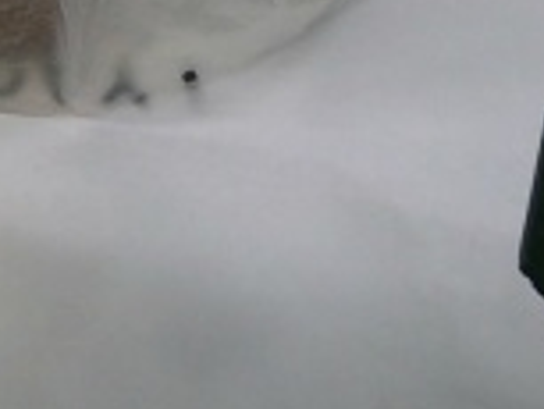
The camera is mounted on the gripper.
Range to the point at (154,282) (millimetres)? A rough figure will do. Return JSON.
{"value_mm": 144}

dist the point at (12,250) to the point at (119,83) (millimetres)? A rough figure will do. Return JSON.
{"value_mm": 43}

Which of the point at (232,69) and the point at (343,282) is at the front, depth-wise? Return JSON.
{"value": "point at (343,282)"}

How far back from the lens is the point at (442,396) (millimetres)? A rough figure will do. Return JSON.
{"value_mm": 135}

